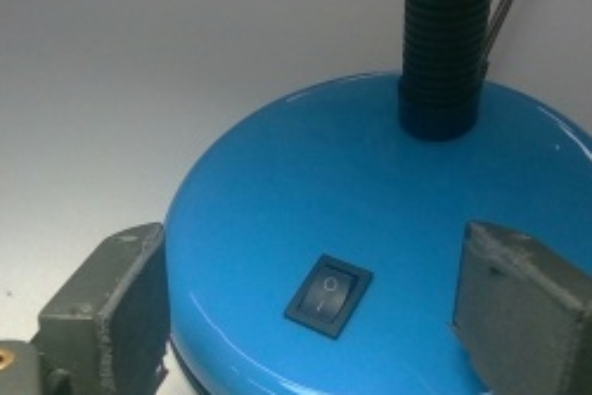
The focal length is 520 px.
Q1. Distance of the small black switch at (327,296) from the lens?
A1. 129mm

